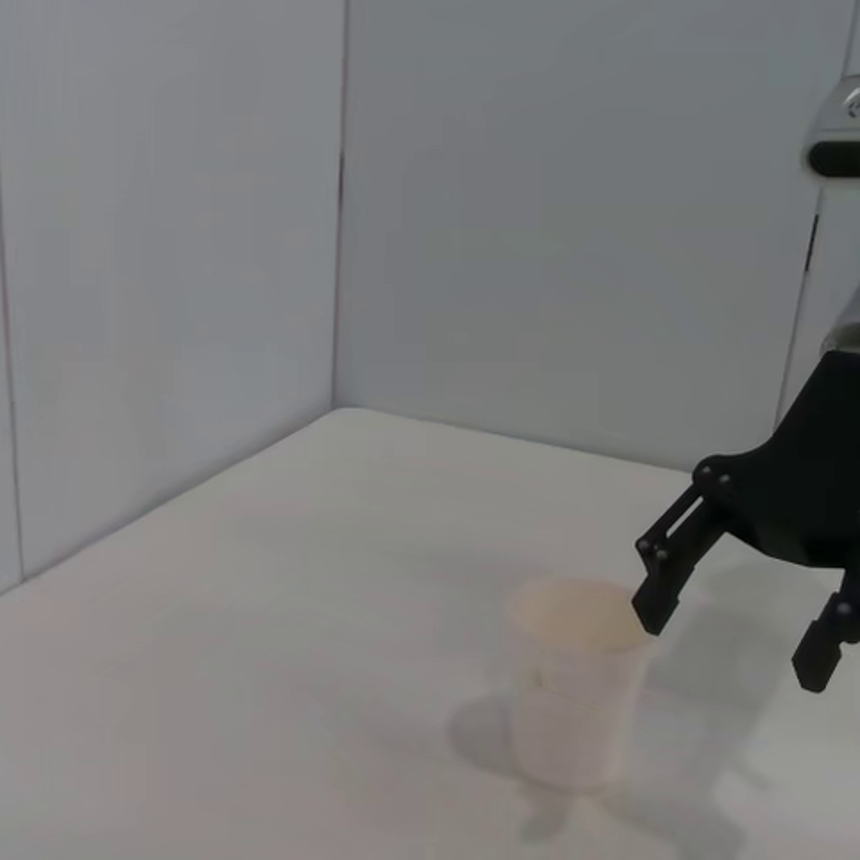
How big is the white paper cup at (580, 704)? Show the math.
True size ≈ 9.7 cm
Edges: (580, 579), (580, 789)
Size in pixels = 789 - 579 = 210 px
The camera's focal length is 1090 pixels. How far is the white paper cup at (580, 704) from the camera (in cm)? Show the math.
Depth = focal length * true size / size in pixels = 1090 * 9.7 / 210 = 50.3 cm
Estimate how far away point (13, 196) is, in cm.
57.3
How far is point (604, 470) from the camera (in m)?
0.909
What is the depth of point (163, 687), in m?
0.556
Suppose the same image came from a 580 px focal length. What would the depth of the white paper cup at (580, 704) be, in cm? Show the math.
Depth = focal length * true size / size in pixels = 580 * 9.7 / 210 = 26.8 cm
